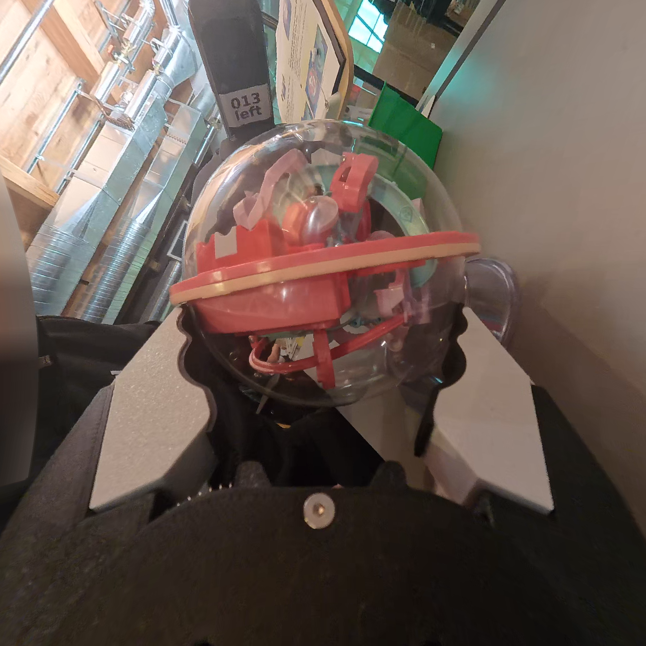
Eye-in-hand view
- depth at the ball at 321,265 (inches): 3.4
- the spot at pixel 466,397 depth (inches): 3.0
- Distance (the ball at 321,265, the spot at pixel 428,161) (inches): 14.3
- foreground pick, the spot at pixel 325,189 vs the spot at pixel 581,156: spot at pixel 325,189
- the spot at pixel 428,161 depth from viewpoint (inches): 14.1
